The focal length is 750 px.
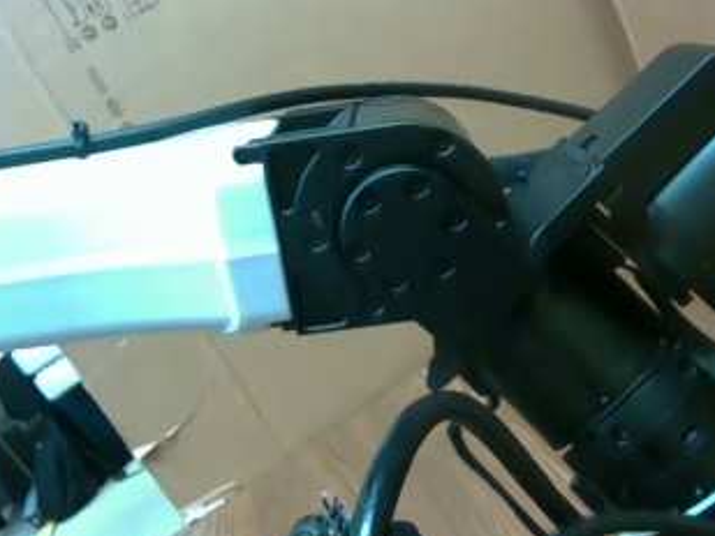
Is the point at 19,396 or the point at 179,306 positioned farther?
the point at 19,396

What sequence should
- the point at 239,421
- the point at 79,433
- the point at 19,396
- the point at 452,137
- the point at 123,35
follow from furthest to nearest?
1. the point at 79,433
2. the point at 19,396
3. the point at 239,421
4. the point at 123,35
5. the point at 452,137

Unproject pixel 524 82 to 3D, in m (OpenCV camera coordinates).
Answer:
(0.218, -0.243, 0.979)

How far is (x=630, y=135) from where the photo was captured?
207 millimetres

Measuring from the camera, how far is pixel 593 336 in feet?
0.715

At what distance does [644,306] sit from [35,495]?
3.686 m

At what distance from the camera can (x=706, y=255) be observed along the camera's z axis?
207mm

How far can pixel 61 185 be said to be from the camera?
0.712 feet

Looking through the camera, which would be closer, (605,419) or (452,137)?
(452,137)

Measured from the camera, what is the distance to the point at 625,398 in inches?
8.50

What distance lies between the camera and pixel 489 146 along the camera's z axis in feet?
3.193

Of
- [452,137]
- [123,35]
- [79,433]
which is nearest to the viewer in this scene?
[452,137]

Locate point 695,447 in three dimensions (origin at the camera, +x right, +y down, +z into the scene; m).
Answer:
(0.097, 0.052, 0.212)

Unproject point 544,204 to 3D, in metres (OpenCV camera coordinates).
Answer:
(0.054, -0.018, 0.216)

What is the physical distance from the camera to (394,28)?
0.922 meters

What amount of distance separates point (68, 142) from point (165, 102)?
0.640 metres

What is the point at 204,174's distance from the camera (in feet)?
0.679

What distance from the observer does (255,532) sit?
0.821 metres

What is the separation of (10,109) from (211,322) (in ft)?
2.289

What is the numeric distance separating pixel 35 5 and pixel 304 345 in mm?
480

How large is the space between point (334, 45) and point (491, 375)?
742 mm

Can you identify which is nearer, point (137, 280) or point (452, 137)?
point (452, 137)

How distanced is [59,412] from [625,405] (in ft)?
11.375
